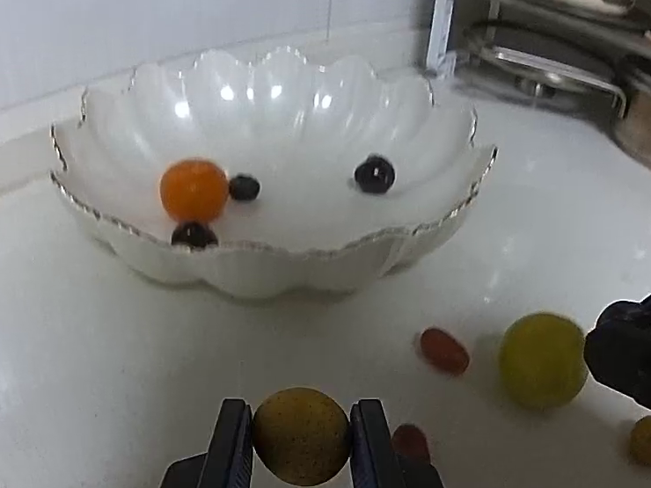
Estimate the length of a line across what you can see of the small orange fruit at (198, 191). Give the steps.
Physical span ≈ 4.4 cm
Edges: (159, 191), (229, 191)
Span in pixels = 229 - 159 = 70 px
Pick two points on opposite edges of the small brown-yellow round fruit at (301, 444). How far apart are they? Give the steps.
Physical span ≈ 2.2 cm
Edges: (301, 387), (301, 486)
Span in pixels = 486 - 387 = 99 px
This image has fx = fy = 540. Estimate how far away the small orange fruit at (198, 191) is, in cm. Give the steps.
Depth = focal length · physical span / span in pixels = 540 · 4.4 / 70 = 33.9 cm
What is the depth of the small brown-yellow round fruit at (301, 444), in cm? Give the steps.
Depth = focal length · physical span / span in pixels = 540 · 2.2 / 99 = 12.0 cm
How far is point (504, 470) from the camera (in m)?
0.229
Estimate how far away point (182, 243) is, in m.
0.299
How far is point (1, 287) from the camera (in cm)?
30.7
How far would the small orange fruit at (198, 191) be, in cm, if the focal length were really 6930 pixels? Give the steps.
Depth = focal length · physical span / span in pixels = 6930 · 4.4 / 70 = 435.6 cm
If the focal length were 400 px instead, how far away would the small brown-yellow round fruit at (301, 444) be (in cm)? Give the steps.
Depth = focal length · physical span / span in pixels = 400 · 2.2 / 99 = 8.9 cm
